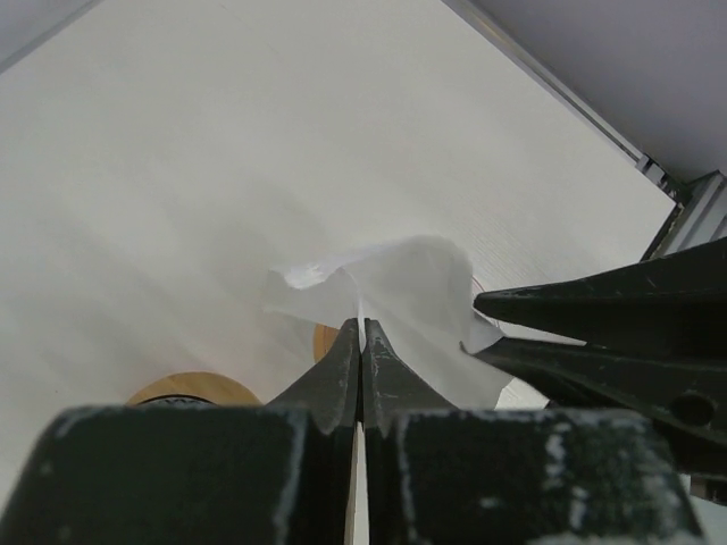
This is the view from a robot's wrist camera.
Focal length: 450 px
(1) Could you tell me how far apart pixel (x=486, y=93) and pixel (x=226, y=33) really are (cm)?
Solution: 33.2 centimeters
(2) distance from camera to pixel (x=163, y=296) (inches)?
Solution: 18.2 inches
